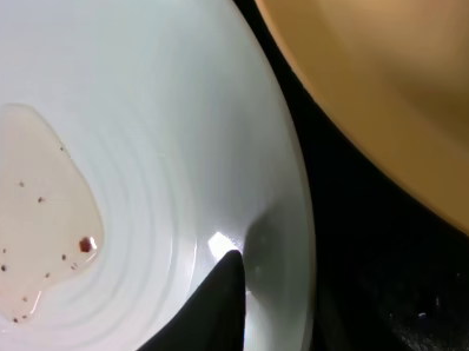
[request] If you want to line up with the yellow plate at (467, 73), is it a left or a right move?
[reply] I'd say right.
